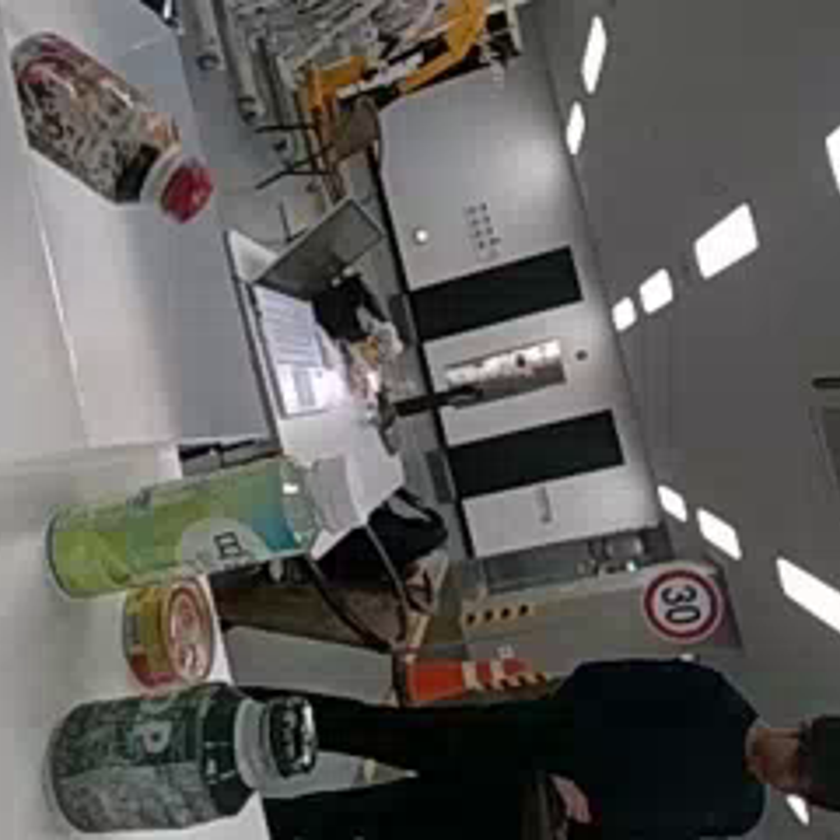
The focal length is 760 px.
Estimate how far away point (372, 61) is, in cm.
578.2
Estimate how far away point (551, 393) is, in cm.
641.3
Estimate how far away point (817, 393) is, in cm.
396.8
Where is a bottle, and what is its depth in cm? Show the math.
Pixel: (99, 131)
Endpoints: (74, 177), (135, 92)
Span in pixels = √((135 - 74)² + (177 - 92)²) = 105 px
Physical span ≈ 6.3 cm
Depth = focal length × physical span / span in pixels = 760 × 6.3 / 105 = 45.6 cm
